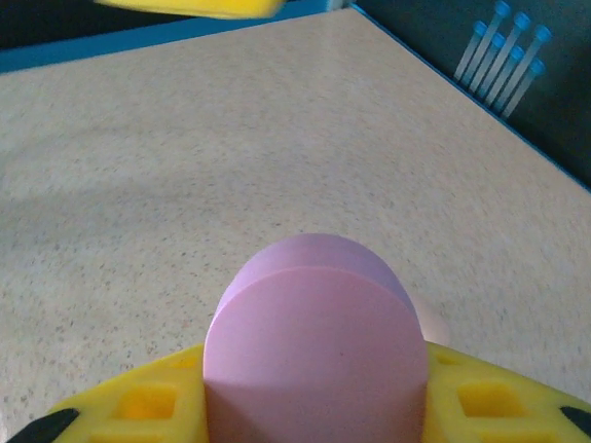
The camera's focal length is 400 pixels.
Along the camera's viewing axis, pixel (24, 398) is 13 inches out.
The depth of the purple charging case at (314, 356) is 3 inches.
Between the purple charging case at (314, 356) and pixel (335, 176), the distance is 18 inches.
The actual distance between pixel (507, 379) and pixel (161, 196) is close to 17 inches.
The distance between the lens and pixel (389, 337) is 3 inches.
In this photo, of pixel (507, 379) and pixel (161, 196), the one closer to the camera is pixel (507, 379).
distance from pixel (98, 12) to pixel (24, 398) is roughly 23 inches
